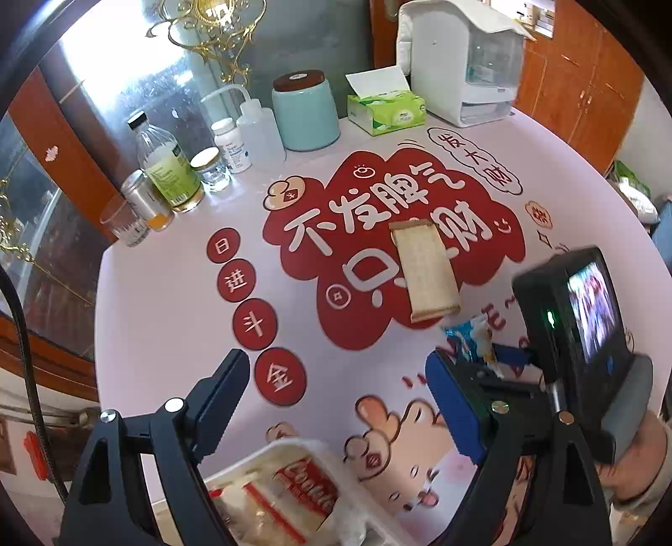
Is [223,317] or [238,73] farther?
[238,73]

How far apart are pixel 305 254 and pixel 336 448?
0.719ft

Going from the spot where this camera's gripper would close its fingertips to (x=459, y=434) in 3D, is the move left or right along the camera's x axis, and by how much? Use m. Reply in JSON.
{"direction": "right", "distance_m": 0.043}

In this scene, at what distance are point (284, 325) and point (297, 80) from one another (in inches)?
14.53

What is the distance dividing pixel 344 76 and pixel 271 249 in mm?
421

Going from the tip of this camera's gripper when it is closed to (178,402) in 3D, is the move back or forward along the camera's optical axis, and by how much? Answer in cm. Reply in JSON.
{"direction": "back", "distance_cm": 6.1}

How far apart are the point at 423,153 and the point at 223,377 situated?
0.438 meters

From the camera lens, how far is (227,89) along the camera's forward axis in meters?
0.262

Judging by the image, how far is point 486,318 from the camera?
246 millimetres

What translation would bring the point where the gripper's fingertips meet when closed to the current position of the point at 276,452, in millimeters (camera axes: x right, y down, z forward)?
(-39, 80, 16)

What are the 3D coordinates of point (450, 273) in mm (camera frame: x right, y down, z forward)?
(127, -12, 262)

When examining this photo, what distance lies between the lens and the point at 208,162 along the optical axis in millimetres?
354

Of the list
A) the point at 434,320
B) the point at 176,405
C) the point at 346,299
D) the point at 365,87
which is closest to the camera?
the point at 176,405

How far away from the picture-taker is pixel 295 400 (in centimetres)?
23.4

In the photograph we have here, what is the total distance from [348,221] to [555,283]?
0.269 meters

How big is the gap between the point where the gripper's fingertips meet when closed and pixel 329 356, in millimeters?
126

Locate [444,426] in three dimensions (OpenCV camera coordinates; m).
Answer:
(0.106, 0.135, 0.204)

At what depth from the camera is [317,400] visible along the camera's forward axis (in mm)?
232

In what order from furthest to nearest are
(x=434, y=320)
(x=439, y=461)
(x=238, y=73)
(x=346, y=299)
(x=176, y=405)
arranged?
(x=238, y=73) → (x=346, y=299) → (x=434, y=320) → (x=439, y=461) → (x=176, y=405)

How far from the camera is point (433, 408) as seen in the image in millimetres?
214

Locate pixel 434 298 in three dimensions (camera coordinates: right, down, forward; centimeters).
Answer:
(10.3, 1.4, 25.2)

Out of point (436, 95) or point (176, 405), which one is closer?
point (176, 405)

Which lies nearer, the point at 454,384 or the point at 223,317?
the point at 454,384

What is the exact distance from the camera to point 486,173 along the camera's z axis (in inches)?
13.78

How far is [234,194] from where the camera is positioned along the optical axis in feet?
1.263

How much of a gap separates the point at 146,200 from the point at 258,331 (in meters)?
0.300

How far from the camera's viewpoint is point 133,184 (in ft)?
0.964
